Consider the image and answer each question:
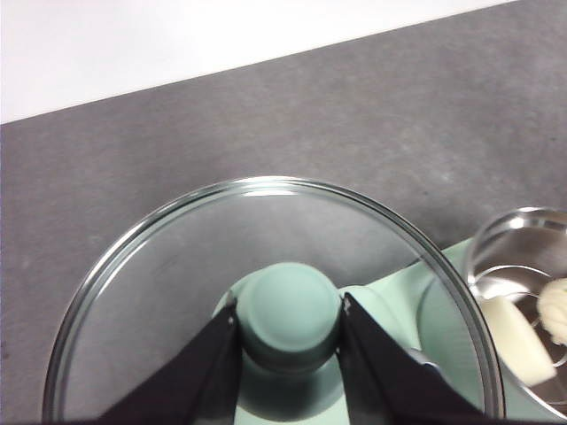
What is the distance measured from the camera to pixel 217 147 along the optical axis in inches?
19.50

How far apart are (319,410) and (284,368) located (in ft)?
0.068

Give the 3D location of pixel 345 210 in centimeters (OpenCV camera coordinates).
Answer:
(2.4, -0.1, 17.9)

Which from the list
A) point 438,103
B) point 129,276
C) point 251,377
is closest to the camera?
point 251,377

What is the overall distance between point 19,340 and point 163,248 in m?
0.287

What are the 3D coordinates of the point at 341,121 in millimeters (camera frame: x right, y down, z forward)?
(68, -122, 536)

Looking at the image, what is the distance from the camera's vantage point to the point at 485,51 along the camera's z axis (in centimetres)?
64.4

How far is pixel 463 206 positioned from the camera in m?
0.479

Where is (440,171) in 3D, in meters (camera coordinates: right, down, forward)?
(0.188, -0.052, 0.505)

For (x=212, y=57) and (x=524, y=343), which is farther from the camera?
(x=212, y=57)

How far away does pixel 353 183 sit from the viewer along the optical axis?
0.483m

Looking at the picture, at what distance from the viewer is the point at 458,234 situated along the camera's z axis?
1.504 feet

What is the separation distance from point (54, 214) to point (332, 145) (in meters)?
0.326

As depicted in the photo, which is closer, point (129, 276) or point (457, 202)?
point (129, 276)

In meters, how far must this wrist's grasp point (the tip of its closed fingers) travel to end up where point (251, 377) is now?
0.023

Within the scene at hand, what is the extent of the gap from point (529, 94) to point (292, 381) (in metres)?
0.644

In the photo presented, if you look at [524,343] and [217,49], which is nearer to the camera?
[524,343]

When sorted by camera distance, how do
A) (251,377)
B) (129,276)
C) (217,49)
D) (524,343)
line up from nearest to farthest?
(251,377)
(129,276)
(524,343)
(217,49)

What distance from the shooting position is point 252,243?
0.577ft

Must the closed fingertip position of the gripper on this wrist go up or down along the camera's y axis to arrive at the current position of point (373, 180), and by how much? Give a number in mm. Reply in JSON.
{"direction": "up", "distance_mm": 69}

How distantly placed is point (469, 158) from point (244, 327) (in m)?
0.491

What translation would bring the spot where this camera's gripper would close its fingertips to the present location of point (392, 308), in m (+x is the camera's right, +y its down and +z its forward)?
(0.085, 0.051, 0.216)

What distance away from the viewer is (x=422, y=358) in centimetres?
25.2

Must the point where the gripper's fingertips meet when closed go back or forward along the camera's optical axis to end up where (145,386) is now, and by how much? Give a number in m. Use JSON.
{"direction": "back", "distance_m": 0.046}

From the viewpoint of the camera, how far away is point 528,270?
1.073ft

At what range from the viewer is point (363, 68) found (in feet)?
1.960

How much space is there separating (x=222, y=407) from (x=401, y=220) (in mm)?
111
